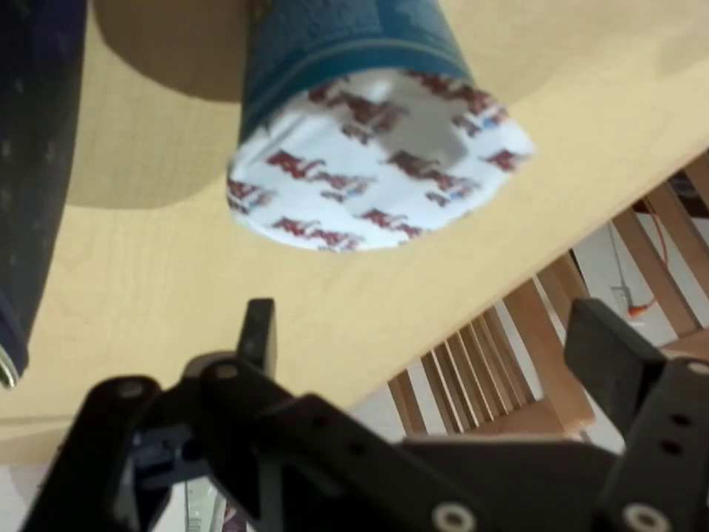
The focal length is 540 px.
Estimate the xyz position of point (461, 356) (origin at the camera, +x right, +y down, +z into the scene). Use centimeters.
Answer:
(18.4, 15.8, 95.5)

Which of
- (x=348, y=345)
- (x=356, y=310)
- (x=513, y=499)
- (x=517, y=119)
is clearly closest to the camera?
(x=513, y=499)

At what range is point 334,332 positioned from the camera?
55.9cm

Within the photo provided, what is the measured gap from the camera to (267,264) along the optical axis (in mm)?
402

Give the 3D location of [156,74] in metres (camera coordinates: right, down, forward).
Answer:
(-0.087, -0.083, 0.232)

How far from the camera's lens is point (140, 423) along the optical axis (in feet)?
0.314

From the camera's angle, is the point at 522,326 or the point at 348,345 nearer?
the point at 348,345

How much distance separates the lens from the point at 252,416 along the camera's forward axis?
9.7 cm

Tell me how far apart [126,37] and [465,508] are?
0.215 metres

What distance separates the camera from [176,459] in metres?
0.111

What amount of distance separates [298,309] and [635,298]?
5.126 ft

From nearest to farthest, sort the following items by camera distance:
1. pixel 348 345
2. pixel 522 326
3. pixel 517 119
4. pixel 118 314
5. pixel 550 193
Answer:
1. pixel 517 119
2. pixel 550 193
3. pixel 118 314
4. pixel 348 345
5. pixel 522 326

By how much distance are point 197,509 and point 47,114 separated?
2.929 feet

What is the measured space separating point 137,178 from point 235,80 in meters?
0.090

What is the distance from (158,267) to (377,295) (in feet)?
0.633

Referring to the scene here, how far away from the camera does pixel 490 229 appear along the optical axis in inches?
15.93

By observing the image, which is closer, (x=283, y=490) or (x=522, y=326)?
(x=283, y=490)

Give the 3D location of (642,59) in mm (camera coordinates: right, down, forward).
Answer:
(139, -100, 271)

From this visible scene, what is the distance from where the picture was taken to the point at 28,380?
0.554 meters

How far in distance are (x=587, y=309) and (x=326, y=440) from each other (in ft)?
0.320

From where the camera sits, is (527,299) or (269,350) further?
(527,299)

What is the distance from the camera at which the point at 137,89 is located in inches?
9.35

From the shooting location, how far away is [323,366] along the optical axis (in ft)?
2.169
